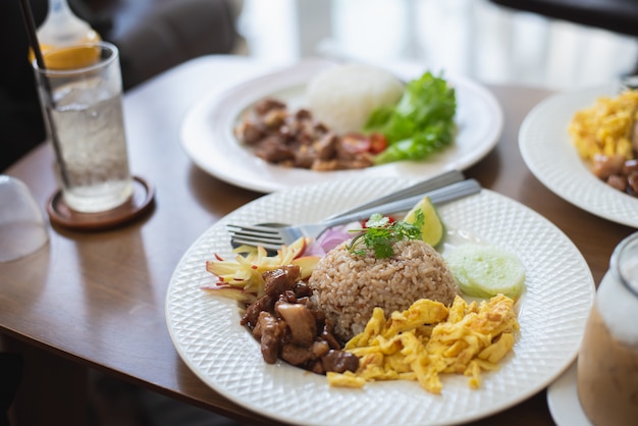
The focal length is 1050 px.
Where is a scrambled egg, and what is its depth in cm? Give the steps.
Location: (433, 343)
Edges: (327, 374), (517, 323)
Size in the image = √((517 − 327)² + (374 − 323)²) = 197 px
Actual size ≈ 12.2 cm
Distance from the camera = focal length × actual size ÷ size in the image = 1050 × 12.2 ÷ 197 = 65.0 cm
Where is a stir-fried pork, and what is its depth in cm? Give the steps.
Location: (295, 326)
Edges: (263, 275), (339, 372)
Size in the image = √((339 − 263)² + (372 − 275)²) = 123 px
Actual size ≈ 7.9 cm
Distance from the camera = focal length × actual size ÷ size in the image = 1050 × 7.9 ÷ 123 = 67.4 cm
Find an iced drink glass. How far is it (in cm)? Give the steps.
Location: (87, 125)
Edges: (74, 46), (101, 211)
Size in the image = √((101 − 74)² + (211 − 46)²) = 167 px
Actual size ≈ 13.6 cm
Distance from the camera = focal length × actual size ÷ size in the image = 1050 × 13.6 ÷ 167 = 85.5 cm
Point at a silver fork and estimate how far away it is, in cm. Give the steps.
Location: (318, 228)
Edges: (234, 243), (479, 188)
Size in the image = √((479 − 234)² + (243 − 188)²) = 251 px
Actual size ≈ 18.8 cm
Distance from the camera = focal length × actual size ÷ size in the image = 1050 × 18.8 ÷ 251 = 78.6 cm
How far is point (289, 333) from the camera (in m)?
0.673
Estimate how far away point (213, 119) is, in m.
1.004
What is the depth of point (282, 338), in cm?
66.9
